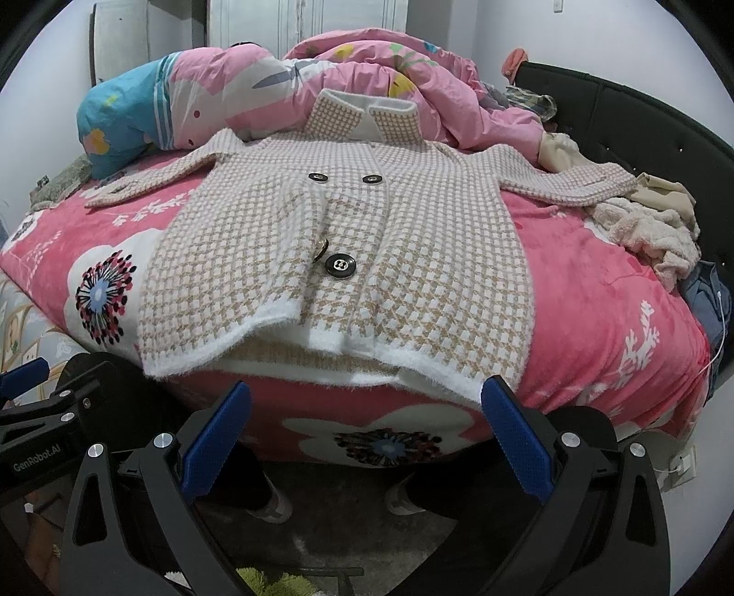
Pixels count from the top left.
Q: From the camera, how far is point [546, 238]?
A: 0.350 meters
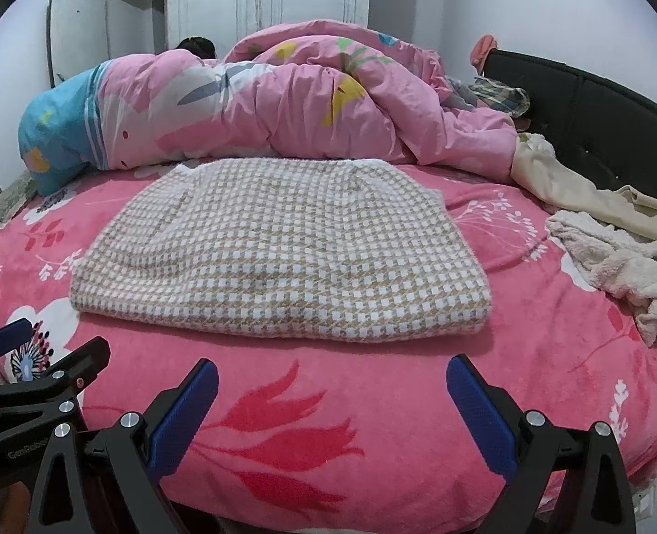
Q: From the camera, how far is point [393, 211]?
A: 0.335 meters
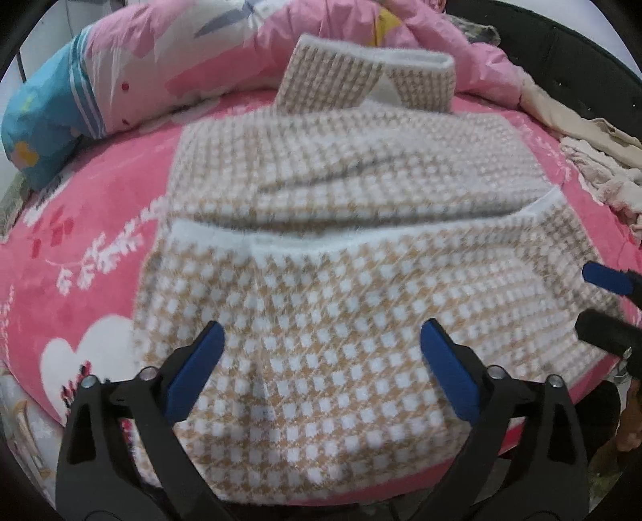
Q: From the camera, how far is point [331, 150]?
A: 0.199 meters
